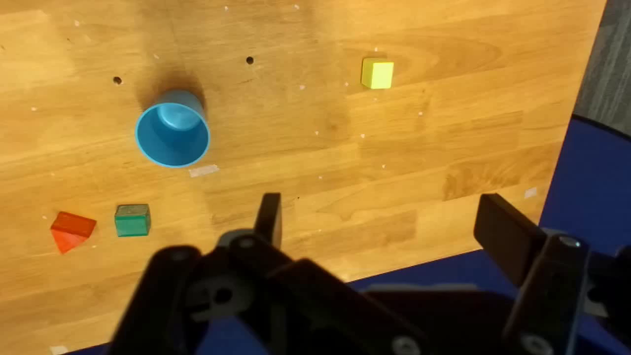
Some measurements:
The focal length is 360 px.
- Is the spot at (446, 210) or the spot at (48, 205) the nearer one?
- Comparing the spot at (446, 210) and the spot at (48, 205), the smaller distance from the camera belongs to the spot at (48, 205).
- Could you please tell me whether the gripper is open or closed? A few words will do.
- It is open.
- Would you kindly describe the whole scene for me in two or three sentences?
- A wooden tabletop holds a blue cup and a few small blocks in red, green and yellow. The black fingers of a gripper reach in from the bottom of the view. Beyond the table's edge there is a dark blue surface, with a patch of grey at the upper right.
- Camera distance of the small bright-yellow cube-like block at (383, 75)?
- As far as I can tell, the small bright-yellow cube-like block at (383, 75) is 49.2 cm from the camera.
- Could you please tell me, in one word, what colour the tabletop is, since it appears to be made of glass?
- Wooden
